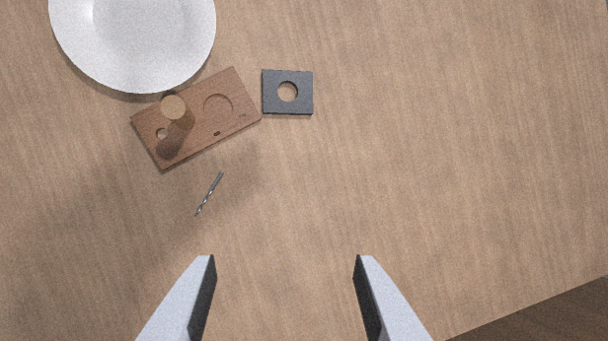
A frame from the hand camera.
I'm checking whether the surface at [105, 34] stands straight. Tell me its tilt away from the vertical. 90 deg
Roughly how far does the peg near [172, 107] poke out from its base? 2.6 inches
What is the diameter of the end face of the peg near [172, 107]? 1.0 inches
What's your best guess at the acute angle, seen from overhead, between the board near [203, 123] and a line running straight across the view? 29 deg
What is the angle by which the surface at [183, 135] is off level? 1 deg
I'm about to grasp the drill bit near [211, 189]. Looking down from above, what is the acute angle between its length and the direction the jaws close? 58 deg
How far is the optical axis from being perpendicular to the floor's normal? 78 deg
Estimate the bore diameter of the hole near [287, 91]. 1.1 inches
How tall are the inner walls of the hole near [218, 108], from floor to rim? 0.2 inches
